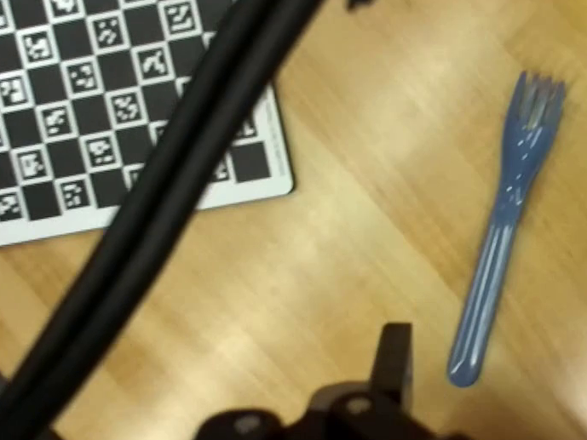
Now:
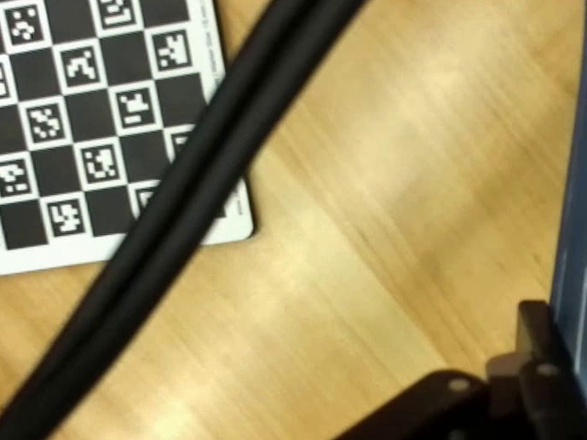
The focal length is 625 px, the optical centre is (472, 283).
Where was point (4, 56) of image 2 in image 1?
[93, 57]
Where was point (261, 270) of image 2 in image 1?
[301, 219]
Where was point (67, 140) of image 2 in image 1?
[144, 120]
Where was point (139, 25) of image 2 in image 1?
[198, 31]
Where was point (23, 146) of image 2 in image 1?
[109, 126]
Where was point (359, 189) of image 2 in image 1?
[374, 153]
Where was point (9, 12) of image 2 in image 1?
[96, 22]
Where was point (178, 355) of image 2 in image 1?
[236, 289]
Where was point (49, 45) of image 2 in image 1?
[128, 47]
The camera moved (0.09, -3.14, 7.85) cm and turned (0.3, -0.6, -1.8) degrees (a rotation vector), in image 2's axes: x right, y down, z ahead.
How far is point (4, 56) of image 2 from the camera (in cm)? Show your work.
In image 1: (93, 57)
Lens distortion: small
Corrected for the turn = (93, 57) rotated by (-0.3, 0.6, 1.8) degrees = (110, 50)
Parallax in x = 110 - 4 = 106 px
Pixels from centre = 110 - 472 = -362 px
Depth = (focal length * move right - pixels from centre * move ahead) / parallax = (625 * 0.09 - (-362) * 7.85) / 106 = (56.25 - (-2841.7)) / 106 = 2897.95 / 106 = 27.3 cm
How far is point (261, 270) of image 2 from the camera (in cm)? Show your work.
In image 1: (301, 219)
Lens distortion: small
Corrected for the turn = (301, 219) rotated by (-0.3, 0.6, 1.8) degrees = (310, 217)
Parallax in y = 217 - 270 = -53 px
Pixels from centre = 217 - 283 = -66 px
Depth = (focal length * move down - pixels from centre * move ahead) / parallax = (625 * (-3.14) - (-66) * 7.85) / (-53) = (-1962.5 - (-518.1)) / (-53) = -1444.4 / (-53) = 27.3 cm
